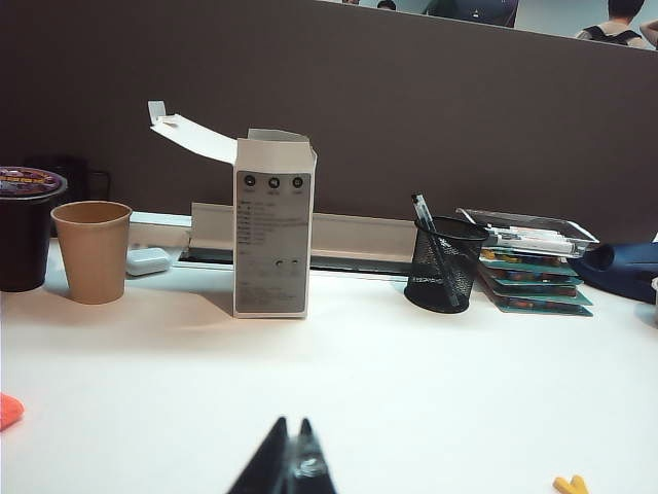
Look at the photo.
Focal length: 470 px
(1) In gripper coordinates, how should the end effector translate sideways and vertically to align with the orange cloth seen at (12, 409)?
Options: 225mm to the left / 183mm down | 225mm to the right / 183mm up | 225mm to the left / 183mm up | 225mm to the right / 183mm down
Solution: 225mm to the left / 183mm down
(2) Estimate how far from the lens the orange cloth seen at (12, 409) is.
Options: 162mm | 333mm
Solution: 333mm
